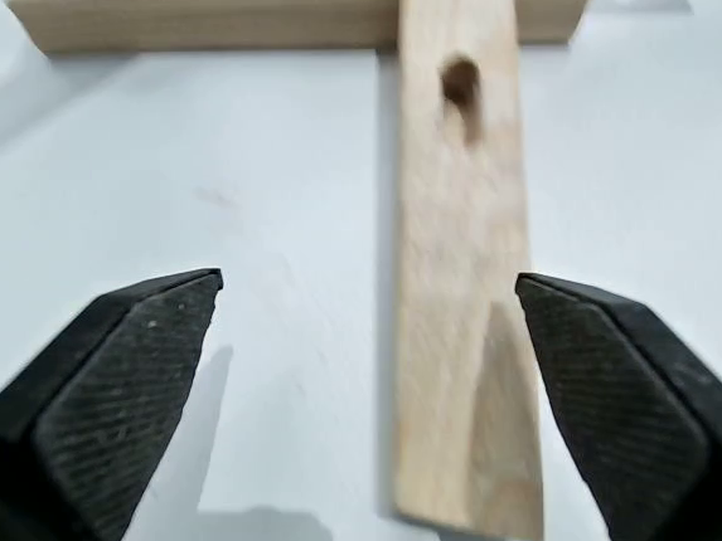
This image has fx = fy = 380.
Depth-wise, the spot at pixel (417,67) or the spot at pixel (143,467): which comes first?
the spot at pixel (143,467)
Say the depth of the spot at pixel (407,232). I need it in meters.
0.111m
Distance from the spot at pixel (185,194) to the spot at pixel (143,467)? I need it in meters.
0.106m
